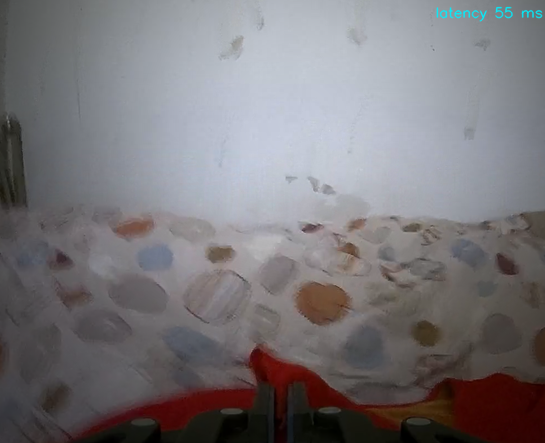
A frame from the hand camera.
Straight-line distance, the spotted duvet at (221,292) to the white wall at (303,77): 1.00 m.
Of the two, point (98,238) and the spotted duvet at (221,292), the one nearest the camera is the spotted duvet at (221,292).
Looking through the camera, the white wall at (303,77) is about 1.30 m away.
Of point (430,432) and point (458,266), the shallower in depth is point (430,432).
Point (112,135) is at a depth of 1.41 m.
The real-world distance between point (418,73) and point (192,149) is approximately 0.80 m.
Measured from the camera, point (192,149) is 1.39 m away.
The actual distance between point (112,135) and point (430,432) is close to 1.52 m.
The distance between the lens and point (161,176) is 1.42 m.
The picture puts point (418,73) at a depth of 1.25 m.
